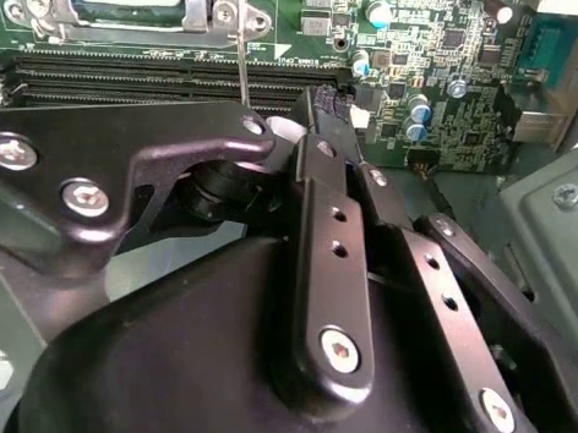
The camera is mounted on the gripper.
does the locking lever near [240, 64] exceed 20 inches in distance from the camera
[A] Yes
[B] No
[B] No

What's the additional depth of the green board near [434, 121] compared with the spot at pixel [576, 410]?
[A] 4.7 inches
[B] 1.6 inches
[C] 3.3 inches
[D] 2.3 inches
[A] 4.7 inches

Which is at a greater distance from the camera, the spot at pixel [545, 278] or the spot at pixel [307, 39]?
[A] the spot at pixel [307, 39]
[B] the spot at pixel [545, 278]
[A] the spot at pixel [307, 39]

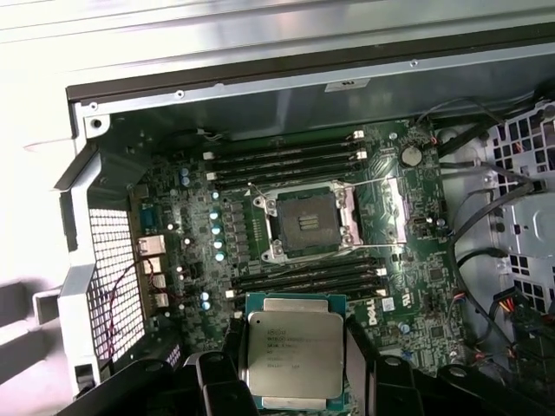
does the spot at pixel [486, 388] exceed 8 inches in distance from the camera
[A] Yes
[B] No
[B] No

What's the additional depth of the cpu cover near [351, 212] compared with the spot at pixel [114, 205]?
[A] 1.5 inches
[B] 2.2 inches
[B] 2.2 inches

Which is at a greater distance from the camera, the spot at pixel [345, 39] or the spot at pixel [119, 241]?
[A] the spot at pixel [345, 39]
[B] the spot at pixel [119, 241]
[A] the spot at pixel [345, 39]

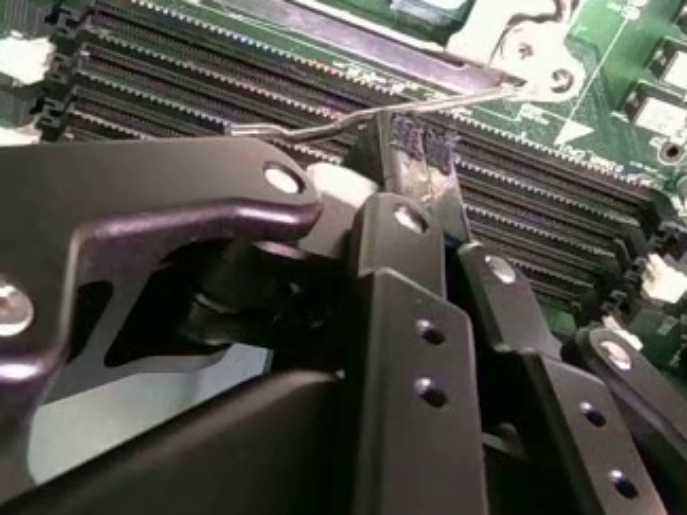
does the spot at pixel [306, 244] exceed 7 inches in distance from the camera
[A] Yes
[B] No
[B] No

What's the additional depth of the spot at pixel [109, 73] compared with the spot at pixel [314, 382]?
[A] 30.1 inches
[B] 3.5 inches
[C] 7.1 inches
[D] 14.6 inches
[B] 3.5 inches

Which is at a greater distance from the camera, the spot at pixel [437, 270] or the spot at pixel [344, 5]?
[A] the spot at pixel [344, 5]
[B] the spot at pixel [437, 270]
[A] the spot at pixel [344, 5]

